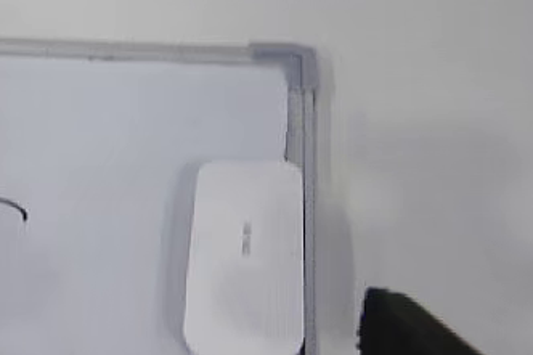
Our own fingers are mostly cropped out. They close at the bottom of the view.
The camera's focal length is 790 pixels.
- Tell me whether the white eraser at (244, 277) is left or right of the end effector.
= right
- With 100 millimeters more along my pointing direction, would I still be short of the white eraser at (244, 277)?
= yes
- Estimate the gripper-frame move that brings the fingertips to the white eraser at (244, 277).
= 53 millimeters to the right, 154 millimeters down, 271 millimeters forward
